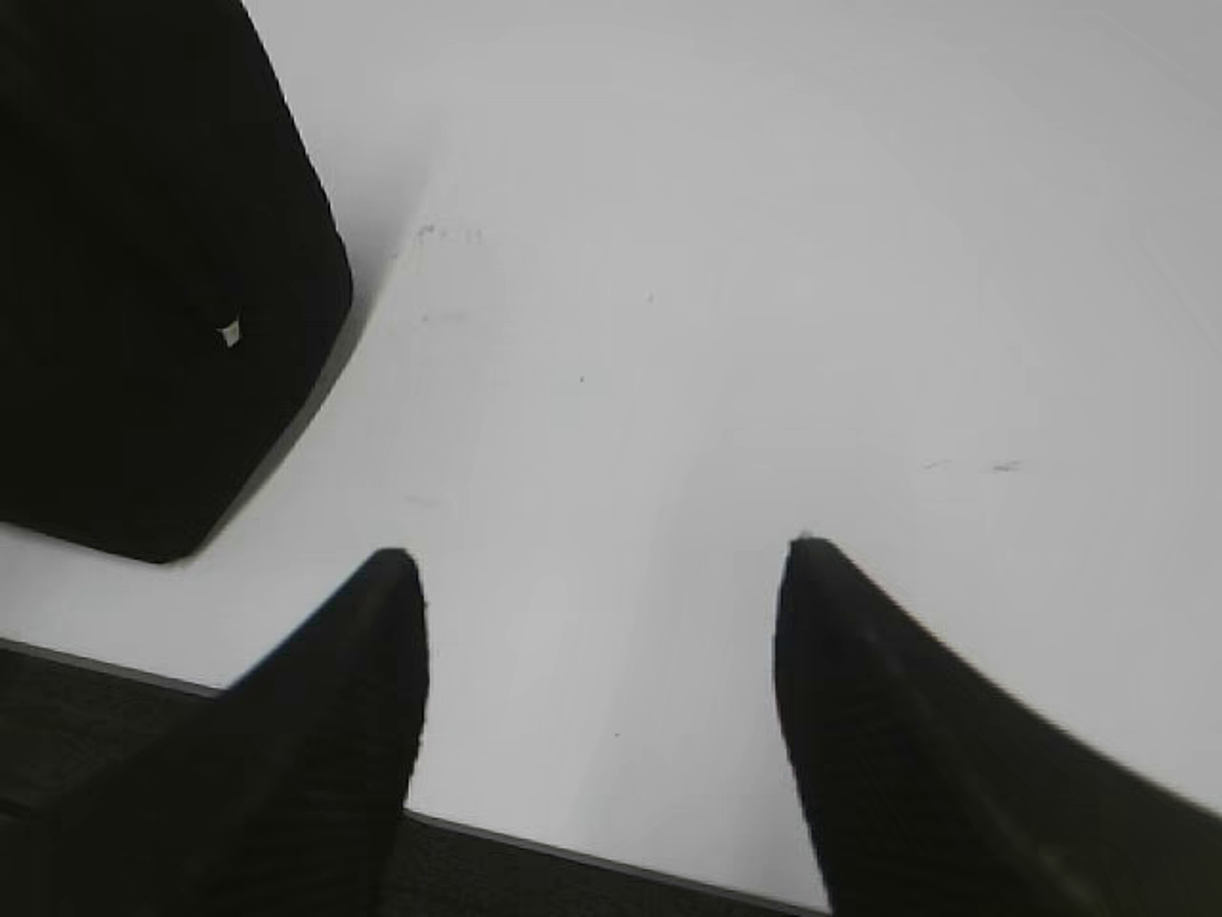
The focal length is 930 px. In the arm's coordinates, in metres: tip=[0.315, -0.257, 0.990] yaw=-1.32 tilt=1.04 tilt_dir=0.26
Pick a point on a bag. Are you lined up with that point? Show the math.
Bag: at (176, 277)
Where the gripper would land if lowered vertically: (608, 892)
Offset right in the picture ≈ -0.145 m
Offset up in the picture ≈ 0.183 m
Picture right, in the arm's axes = (cos(yaw), sin(yaw)) = (cos(-1.32), sin(-1.32)) = (0.248, -0.969)
Picture up, in the arm's axes = (-sin(yaw), cos(yaw)) = (0.969, 0.248)
Move = offset right × picture right + offset up × picture up = -0.145 × (0.248, -0.969) + 0.183 × (0.969, 0.248) = (0.141, 0.186) m
Target = tip + move = (0.315, -0.257) + (0.141, 0.186) = (0.456, -0.071) m
Distance to move = √(0.141² + 0.186²) = 0.233 m
Lined up (within 0.02 m)? 0.233 ≥ 0.02, so no
